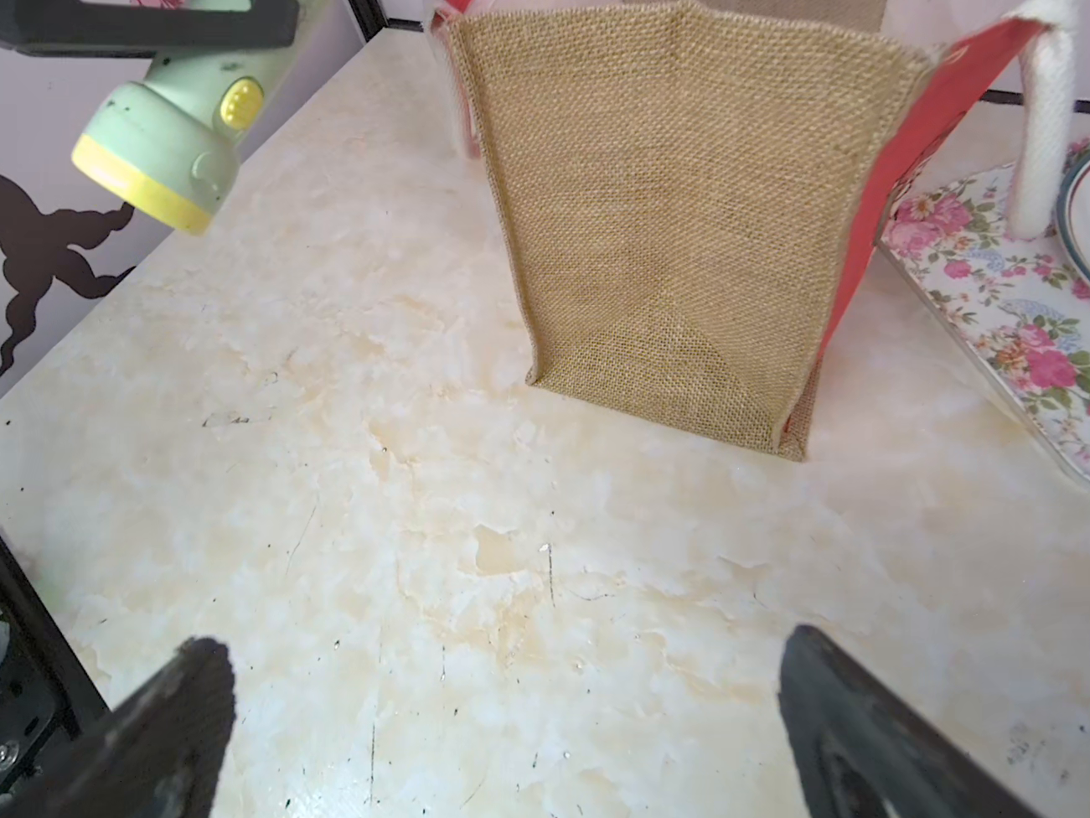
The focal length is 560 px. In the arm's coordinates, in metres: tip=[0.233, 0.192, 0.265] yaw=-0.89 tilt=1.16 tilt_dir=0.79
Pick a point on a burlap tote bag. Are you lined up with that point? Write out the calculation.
Burlap tote bag: at (680, 210)
Going straight down, the gripper lands at: (634, 780)
Error right in the picture ≈ 0.063 m
Error up in the picture ≈ 0.200 m
Picture right, in the arm's axes = (cos(yaw), sin(yaw)) = (cos(-0.89), sin(-0.89)) = (0.629, -0.777)
Picture up, in the arm's axes = (-sin(yaw), cos(yaw)) = (0.777, 0.629)
Move = error right × picture right + error up × picture up = 0.063 × (0.629, -0.777) + 0.200 × (0.777, 0.629) = (0.195, 0.077) m
New position = tip + move = (0.233, 0.192) + (0.195, 0.077) = (0.428, 0.269) m
Length of the move = √(0.195² + 0.077²) = 0.210 m
Lined up (within 0.02 m)? 0.210 ≥ 0.02, so no
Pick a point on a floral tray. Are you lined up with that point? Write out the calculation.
Floral tray: at (1027, 349)
Going straight down, the gripper lands at: (634, 780)
Error right in the picture ≈ 0.265 m
Error up in the picture ≈ 0.196 m
Picture right, in the arm's axes = (cos(yaw), sin(yaw)) = (cos(-0.89), sin(-0.89)) = (0.629, -0.777)
Picture up, in the arm's axes = (-sin(yaw), cos(yaw)) = (0.777, 0.629)
Move = error right × picture right + error up × picture up = 0.265 × (0.629, -0.777) + 0.196 × (0.777, 0.629) = (0.319, -0.083) m
New position = tip + move = (0.233, 0.192) + (0.319, -0.083) = (0.552, 0.109) m
Length of the move = √(0.319² + (-0.083)²) = 0.330 m
Lined up (within 0.02 m)? 0.330 ≥ 0.02, so no
